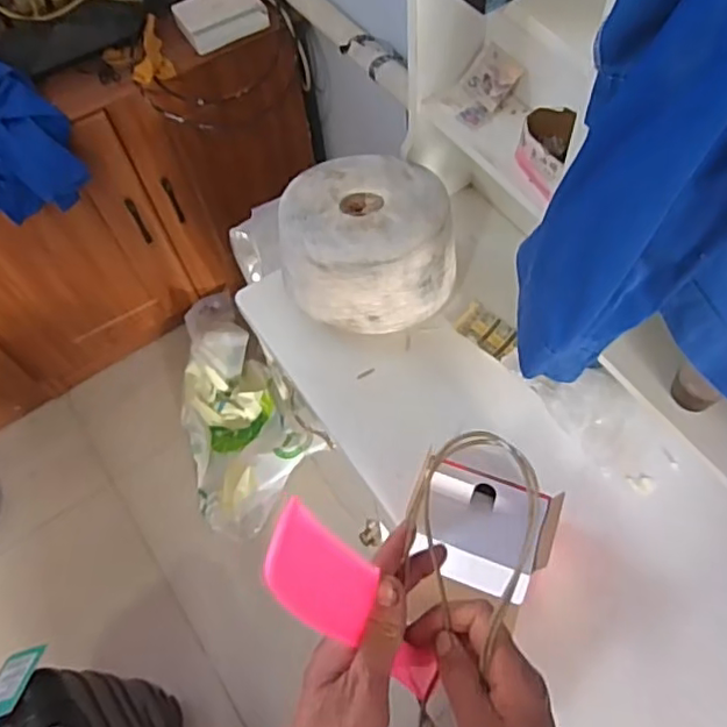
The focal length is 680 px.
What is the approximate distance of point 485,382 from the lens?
2.634 ft

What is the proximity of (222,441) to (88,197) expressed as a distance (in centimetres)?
57.7

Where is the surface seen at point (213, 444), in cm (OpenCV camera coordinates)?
(-31.4, 16.0, 151.5)

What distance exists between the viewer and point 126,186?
49.66 inches

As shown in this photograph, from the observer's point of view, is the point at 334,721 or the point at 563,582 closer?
the point at 334,721

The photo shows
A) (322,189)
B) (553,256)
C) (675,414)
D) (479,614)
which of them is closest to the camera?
(479,614)

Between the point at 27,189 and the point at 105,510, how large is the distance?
0.780 metres

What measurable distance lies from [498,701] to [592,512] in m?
0.365

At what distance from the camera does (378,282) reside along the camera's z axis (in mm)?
750

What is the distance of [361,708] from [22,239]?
110.9 cm

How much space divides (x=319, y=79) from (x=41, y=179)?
1.896 ft

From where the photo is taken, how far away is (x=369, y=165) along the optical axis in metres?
0.798

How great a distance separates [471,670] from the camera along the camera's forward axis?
43.0 cm

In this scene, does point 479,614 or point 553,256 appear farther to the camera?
point 553,256

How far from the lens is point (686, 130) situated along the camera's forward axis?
1.361 ft

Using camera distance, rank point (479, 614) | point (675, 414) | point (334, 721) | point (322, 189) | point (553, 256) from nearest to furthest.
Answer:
point (334, 721) < point (479, 614) < point (553, 256) < point (675, 414) < point (322, 189)

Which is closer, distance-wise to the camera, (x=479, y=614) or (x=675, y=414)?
(x=479, y=614)

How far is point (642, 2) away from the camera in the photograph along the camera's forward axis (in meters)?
0.418

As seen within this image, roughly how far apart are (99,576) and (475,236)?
116.8cm

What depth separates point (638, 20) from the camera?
0.428 metres

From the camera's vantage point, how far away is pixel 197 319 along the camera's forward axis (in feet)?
5.013

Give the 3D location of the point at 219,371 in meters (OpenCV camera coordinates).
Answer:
(-0.310, 0.004, 1.534)

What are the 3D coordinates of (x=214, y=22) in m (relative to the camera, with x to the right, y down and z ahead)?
(-0.249, -0.583, 1.109)
